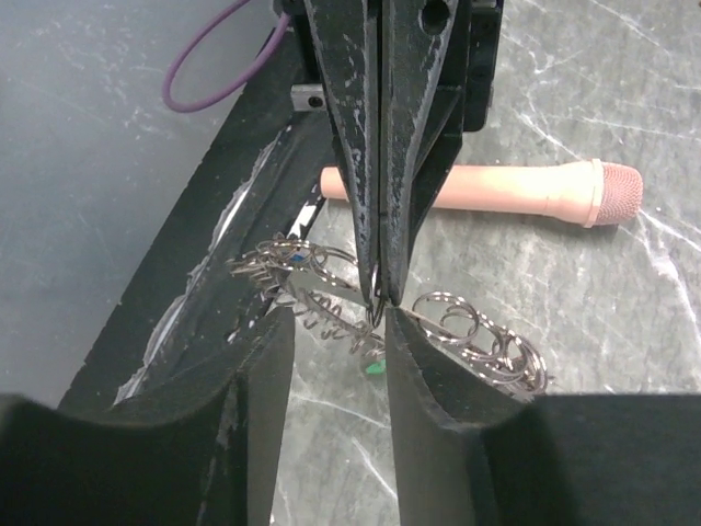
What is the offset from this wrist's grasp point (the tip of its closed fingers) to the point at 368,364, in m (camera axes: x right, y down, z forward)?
(0.018, 0.057, 0.205)

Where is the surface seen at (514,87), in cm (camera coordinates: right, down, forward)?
(14.2, -15.2, 40.7)

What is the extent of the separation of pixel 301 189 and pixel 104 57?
266 mm

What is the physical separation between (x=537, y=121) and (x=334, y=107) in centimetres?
31.4

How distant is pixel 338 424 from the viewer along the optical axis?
34.9 cm

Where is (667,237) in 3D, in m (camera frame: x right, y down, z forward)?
(0.238, -0.019, 0.352)

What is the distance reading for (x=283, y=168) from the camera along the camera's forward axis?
414mm

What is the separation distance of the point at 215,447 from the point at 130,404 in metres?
0.02

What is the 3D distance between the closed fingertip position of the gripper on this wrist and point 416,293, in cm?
22.6

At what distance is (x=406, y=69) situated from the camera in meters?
0.13

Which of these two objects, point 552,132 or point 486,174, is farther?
point 552,132

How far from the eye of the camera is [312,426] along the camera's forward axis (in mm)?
351

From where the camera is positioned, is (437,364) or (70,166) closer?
(437,364)

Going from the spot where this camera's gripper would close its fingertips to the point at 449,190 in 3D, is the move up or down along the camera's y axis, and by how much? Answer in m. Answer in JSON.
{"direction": "up", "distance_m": 0.073}

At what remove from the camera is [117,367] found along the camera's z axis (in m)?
0.38

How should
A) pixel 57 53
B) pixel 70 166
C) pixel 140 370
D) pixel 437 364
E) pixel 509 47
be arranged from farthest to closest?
pixel 57 53 → pixel 70 166 → pixel 509 47 → pixel 140 370 → pixel 437 364

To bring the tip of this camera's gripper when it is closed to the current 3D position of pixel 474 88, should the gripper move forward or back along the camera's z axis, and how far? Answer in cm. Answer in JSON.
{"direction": "forward", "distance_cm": 2.2}

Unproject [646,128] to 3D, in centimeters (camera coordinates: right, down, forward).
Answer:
(24.0, -10.8, 37.9)

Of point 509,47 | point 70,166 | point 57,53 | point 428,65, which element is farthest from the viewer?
point 57,53

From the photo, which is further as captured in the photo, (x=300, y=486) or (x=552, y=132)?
(x=552, y=132)

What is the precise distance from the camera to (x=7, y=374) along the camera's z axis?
0.40 meters

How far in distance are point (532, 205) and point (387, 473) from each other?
0.719 feet

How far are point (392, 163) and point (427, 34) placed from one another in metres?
0.04

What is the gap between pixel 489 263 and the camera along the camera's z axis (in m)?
0.37

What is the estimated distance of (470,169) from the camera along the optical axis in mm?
356

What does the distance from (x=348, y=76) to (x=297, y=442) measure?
0.29 m

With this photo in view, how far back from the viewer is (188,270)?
0.40m
